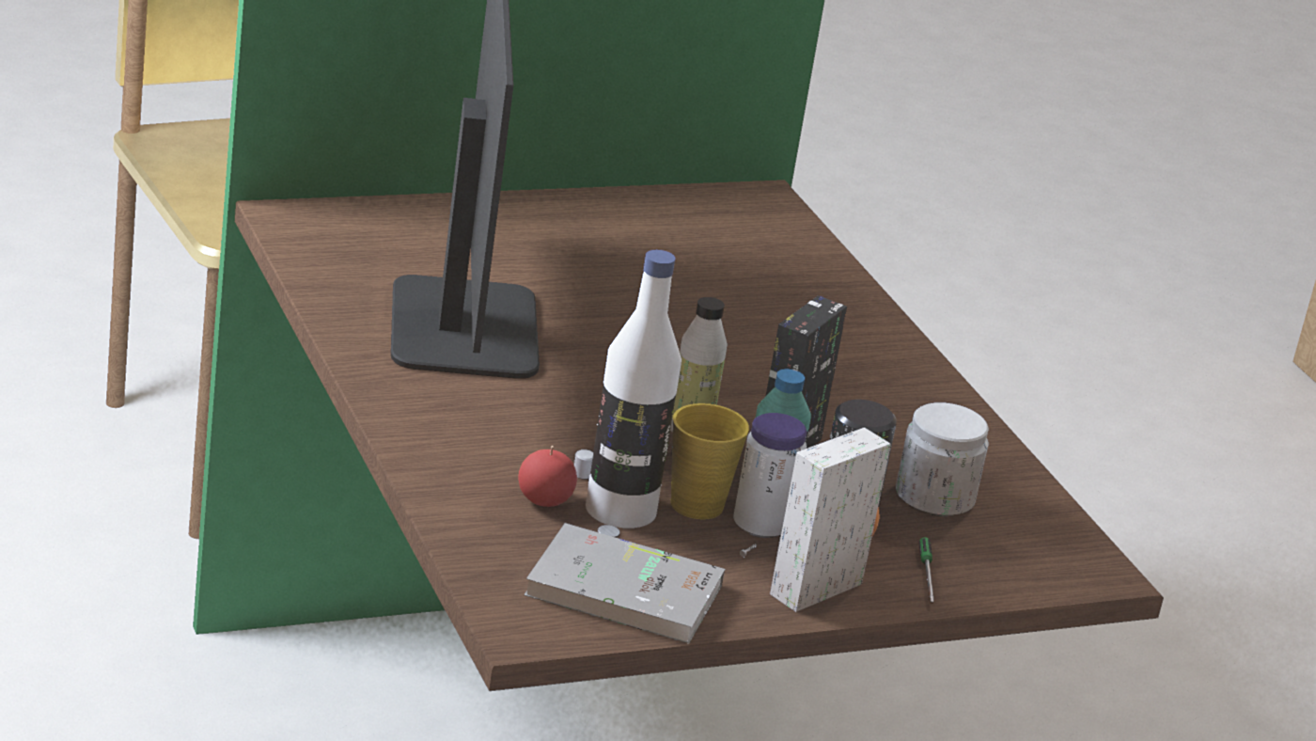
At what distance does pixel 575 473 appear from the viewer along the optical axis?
2.987 m

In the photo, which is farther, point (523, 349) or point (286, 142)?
point (286, 142)

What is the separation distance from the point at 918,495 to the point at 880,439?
22.8 cm

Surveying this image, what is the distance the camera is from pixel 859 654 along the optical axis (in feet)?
13.181

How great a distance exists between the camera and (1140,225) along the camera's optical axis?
5459mm

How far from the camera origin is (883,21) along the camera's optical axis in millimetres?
6227

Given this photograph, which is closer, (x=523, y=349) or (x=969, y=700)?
(x=523, y=349)

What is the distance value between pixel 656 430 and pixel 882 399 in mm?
462

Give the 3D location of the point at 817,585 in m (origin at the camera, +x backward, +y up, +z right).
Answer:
(-2.891, -0.219, 0.162)

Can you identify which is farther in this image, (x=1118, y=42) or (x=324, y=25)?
(x=1118, y=42)

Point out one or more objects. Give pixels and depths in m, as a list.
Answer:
- cup [705, 458]: 2.972 m
- monitor [446, 299]: 3.268 m

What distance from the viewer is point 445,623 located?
3940 millimetres

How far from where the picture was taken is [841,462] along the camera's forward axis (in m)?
2.823

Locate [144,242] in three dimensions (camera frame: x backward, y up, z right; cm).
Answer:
(-481.8, 21.8, -87.2)

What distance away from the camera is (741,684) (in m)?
3.913

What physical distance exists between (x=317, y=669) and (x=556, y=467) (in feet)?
3.132

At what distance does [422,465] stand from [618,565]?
0.926 ft

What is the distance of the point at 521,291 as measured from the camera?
11.156 feet
